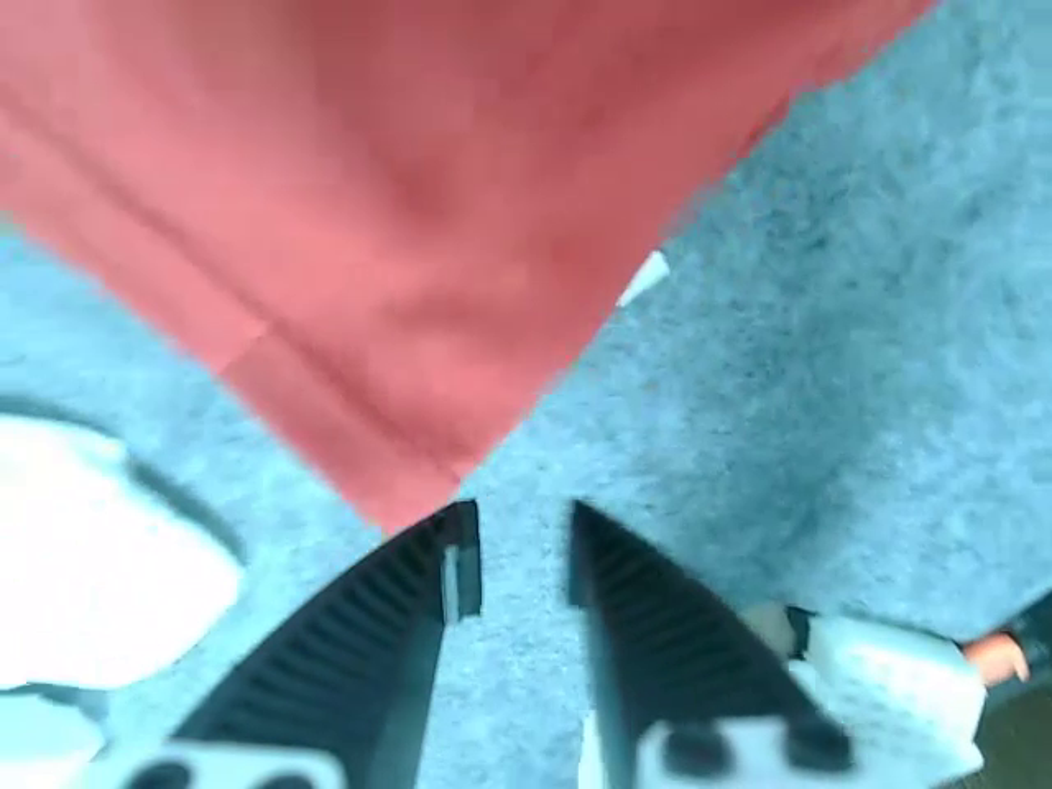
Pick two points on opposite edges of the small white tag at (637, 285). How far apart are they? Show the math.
Real size ≈ 1.5 cm
Opposite edges: (618, 305), (665, 258)
Size in the image = √((665 − 618)² + (305 − 258)²) = 66 px
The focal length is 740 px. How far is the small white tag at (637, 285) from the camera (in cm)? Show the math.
Depth = focal length × real size ÷ size in the image = 740 × 1.5 ÷ 66 = 16.8 cm
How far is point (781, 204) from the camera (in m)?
0.169
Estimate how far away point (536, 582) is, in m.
0.215
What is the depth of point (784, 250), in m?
0.175
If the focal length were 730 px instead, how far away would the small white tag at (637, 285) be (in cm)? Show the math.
Depth = focal length × real size ÷ size in the image = 730 × 1.5 ÷ 66 = 16.6 cm
